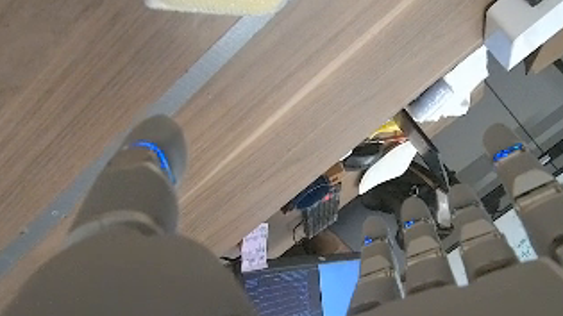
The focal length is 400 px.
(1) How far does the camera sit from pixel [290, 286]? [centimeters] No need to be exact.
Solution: 80cm
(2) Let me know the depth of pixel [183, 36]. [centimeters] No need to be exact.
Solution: 25cm
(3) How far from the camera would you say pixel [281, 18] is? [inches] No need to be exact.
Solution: 11in
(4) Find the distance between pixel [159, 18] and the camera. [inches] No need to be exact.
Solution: 9in
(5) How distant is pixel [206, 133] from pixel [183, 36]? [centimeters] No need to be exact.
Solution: 10cm
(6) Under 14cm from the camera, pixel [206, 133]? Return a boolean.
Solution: False
